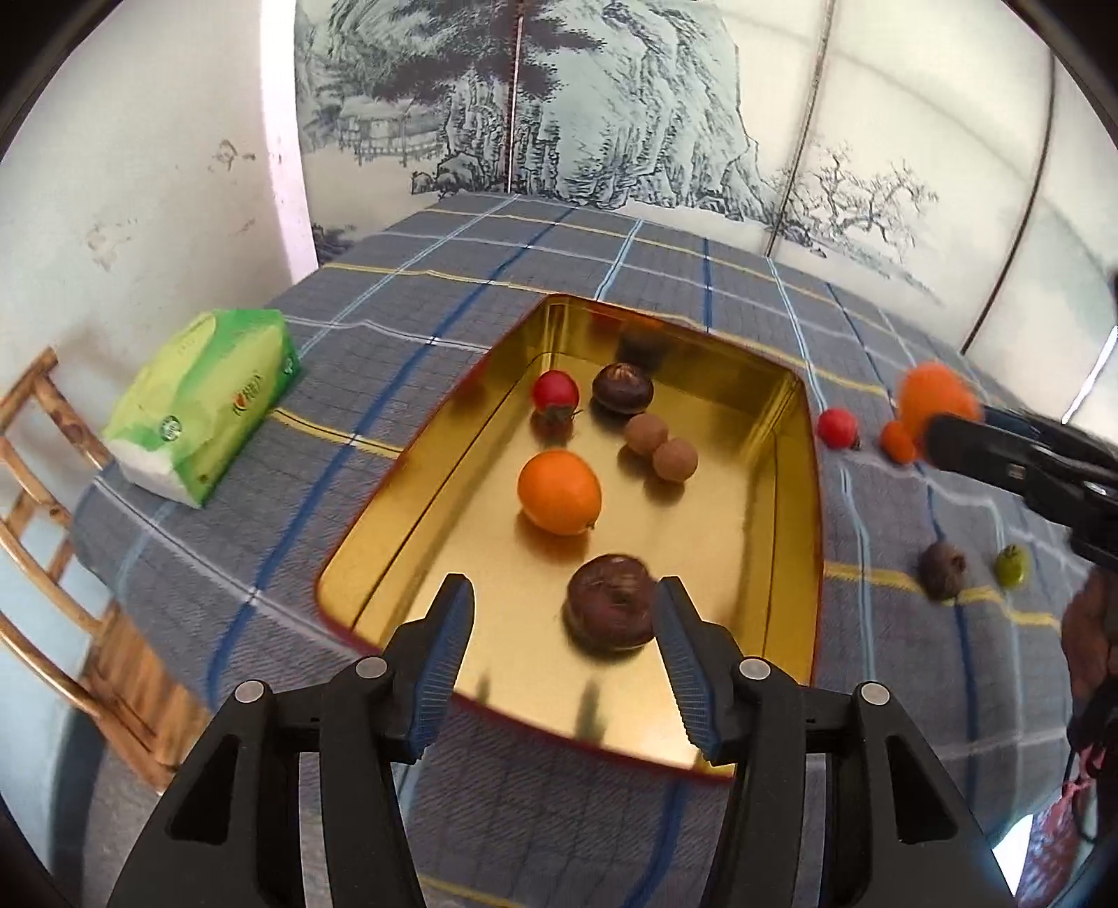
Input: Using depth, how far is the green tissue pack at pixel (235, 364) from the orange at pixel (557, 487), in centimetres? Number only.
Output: 20.7
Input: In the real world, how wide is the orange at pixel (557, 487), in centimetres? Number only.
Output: 3.6
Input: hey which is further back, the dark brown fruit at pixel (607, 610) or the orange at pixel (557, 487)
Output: orange
